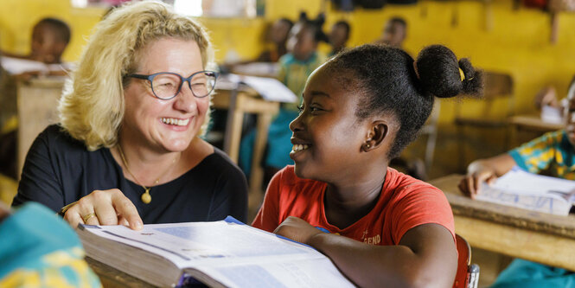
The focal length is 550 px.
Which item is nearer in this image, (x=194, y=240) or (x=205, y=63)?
(x=194, y=240)

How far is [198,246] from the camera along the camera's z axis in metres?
0.76

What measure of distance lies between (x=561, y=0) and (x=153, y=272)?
18.5 ft

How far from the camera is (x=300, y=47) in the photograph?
4.61 m

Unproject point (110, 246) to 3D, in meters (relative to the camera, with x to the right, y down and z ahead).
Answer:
(-0.25, 0.15, 0.78)

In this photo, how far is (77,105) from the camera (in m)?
1.53

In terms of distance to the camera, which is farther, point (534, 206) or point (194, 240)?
point (534, 206)

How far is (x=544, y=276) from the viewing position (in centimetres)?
168

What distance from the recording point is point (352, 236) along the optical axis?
1103 millimetres

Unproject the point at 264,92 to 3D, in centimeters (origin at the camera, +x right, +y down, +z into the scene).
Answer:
(-15, -34, 365)

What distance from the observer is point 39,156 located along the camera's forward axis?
4.73 ft

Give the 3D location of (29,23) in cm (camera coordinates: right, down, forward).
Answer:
(-226, -106, 486)

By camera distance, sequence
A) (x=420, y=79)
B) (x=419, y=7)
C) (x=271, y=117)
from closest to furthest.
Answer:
(x=420, y=79)
(x=271, y=117)
(x=419, y=7)

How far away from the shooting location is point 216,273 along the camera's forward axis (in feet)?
2.14

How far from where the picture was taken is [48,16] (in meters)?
4.76

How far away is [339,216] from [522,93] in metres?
5.32

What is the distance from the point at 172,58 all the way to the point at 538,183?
1.17 meters

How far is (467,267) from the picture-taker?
1.05 metres

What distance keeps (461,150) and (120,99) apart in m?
5.34

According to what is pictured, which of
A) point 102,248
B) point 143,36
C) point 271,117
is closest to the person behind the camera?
point 102,248

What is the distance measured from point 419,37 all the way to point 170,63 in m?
5.44

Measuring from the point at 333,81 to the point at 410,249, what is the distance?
397 millimetres

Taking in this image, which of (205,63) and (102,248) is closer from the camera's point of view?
(102,248)
